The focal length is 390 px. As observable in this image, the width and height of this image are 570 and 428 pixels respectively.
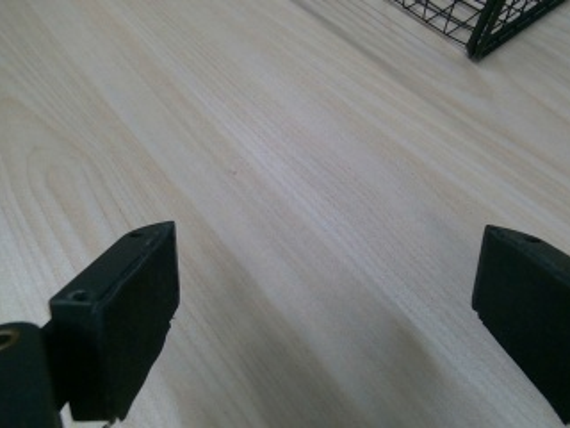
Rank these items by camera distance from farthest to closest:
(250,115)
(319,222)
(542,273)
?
(250,115)
(319,222)
(542,273)

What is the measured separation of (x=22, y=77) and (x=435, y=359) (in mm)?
216

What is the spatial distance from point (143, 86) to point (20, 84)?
0.196 feet

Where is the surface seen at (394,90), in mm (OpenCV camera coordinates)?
(49, -56, 173)

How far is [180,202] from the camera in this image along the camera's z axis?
0.493 feet

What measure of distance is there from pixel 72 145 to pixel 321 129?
4.19 inches

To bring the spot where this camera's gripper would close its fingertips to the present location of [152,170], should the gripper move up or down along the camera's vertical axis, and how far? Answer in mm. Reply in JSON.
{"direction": "up", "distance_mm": 24}

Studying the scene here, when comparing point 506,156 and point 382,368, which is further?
point 506,156

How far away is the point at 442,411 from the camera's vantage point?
0.114 metres

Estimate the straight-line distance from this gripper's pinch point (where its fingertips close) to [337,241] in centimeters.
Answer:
3.0

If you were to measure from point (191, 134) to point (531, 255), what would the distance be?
133mm

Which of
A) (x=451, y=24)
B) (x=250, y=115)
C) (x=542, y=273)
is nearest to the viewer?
(x=542, y=273)

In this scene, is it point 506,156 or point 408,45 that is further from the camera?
point 408,45

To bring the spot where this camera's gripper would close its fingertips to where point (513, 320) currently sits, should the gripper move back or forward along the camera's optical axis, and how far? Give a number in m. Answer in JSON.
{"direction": "back", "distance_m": 0.030}

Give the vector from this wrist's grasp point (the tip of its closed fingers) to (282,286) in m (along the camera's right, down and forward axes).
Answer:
(-0.011, 0.018, 0.021)

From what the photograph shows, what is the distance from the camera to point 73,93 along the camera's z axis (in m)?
0.179

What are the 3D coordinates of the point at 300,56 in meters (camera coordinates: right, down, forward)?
(0.007, -0.076, 0.185)

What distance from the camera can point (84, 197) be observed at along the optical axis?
6.02 inches

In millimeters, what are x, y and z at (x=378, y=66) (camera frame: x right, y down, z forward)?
(44, -69, 180)

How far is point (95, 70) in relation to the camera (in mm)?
186

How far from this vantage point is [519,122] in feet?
0.533

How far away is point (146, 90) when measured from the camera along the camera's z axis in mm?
178

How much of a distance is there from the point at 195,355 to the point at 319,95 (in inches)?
4.67

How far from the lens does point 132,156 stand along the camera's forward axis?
0.161 meters

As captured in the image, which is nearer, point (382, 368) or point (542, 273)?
point (542, 273)

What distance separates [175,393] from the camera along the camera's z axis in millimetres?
119
